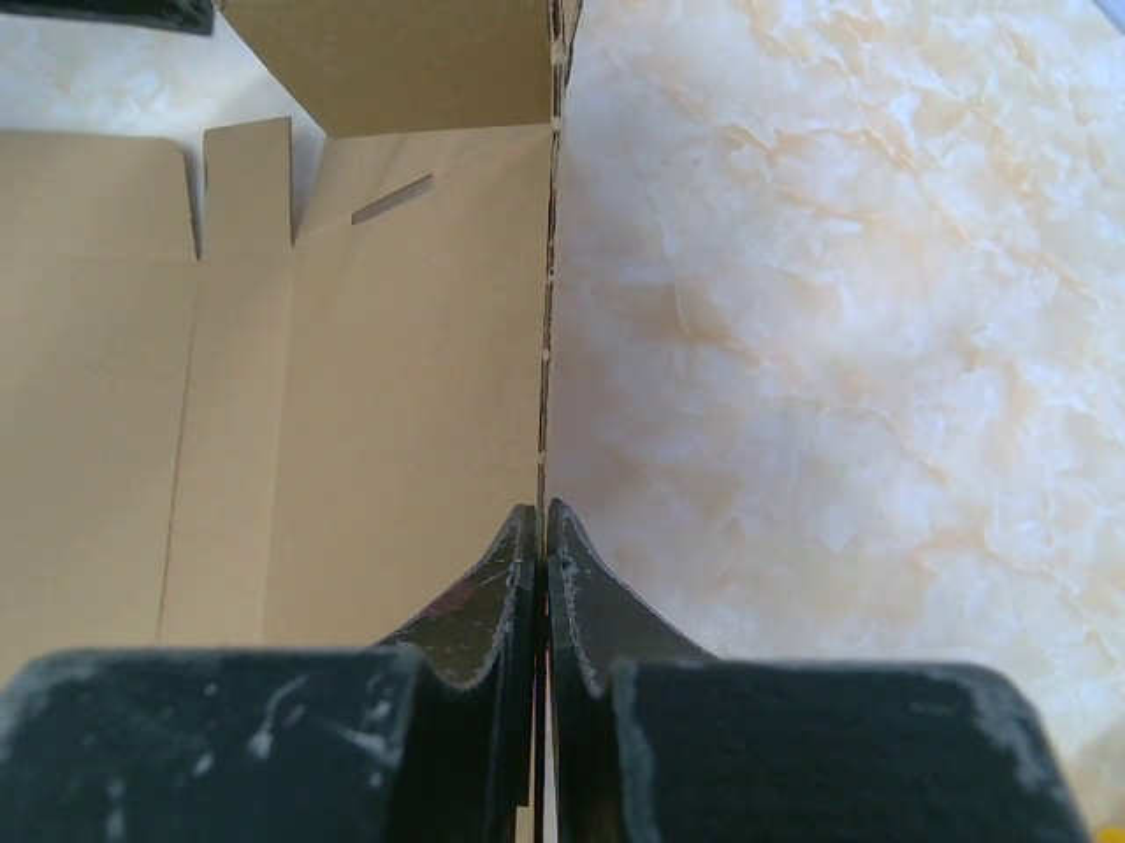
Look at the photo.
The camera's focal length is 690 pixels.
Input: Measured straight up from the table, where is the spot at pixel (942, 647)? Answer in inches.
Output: 0.0 inches.
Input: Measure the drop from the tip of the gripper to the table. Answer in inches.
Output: 6.6 inches.
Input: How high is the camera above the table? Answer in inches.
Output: 12.5 inches.
